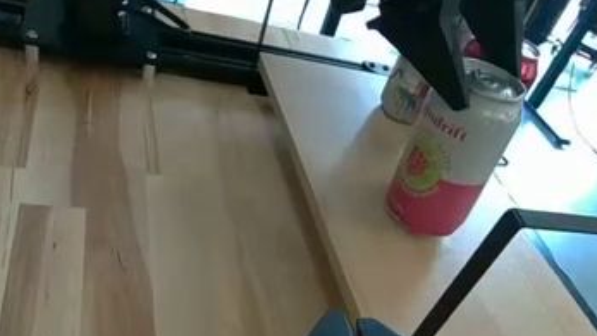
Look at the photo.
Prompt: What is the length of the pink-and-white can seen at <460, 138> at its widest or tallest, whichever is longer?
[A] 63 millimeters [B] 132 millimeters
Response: B

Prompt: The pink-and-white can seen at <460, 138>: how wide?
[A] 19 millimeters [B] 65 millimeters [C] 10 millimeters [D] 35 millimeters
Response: B

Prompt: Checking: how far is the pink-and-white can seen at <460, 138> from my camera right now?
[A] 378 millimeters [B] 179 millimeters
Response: A

